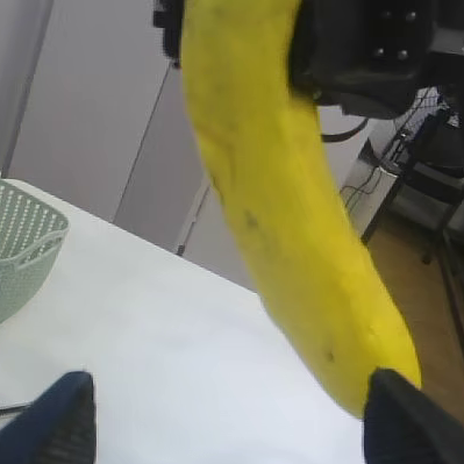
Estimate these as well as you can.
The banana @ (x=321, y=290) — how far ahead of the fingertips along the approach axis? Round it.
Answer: 11 centimetres.
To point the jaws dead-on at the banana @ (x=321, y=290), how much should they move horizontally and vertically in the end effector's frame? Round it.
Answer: 4 centimetres to the right; 2 centimetres down.
